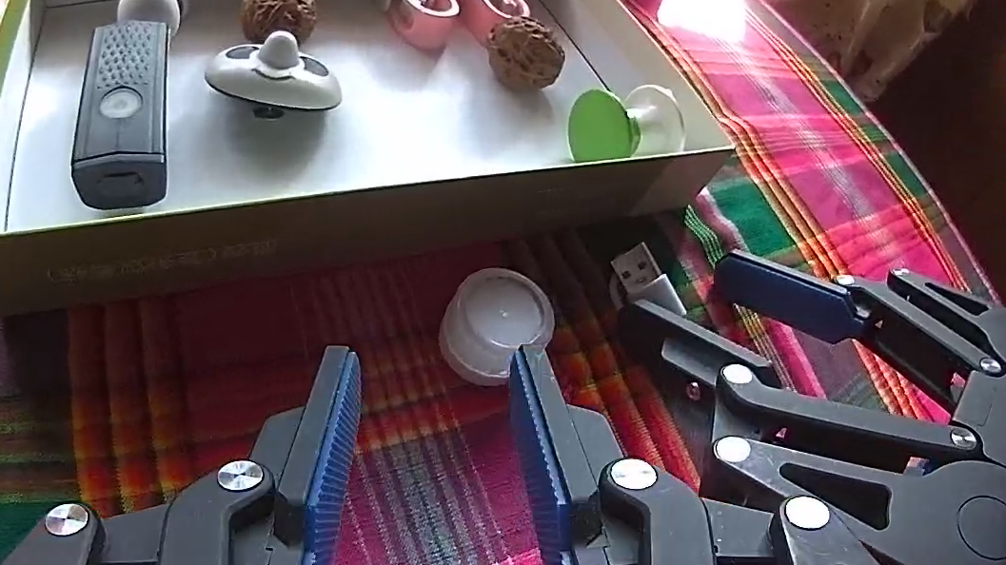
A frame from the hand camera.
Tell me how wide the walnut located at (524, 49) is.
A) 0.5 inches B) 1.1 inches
B

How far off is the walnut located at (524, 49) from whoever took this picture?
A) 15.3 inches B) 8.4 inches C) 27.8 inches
B

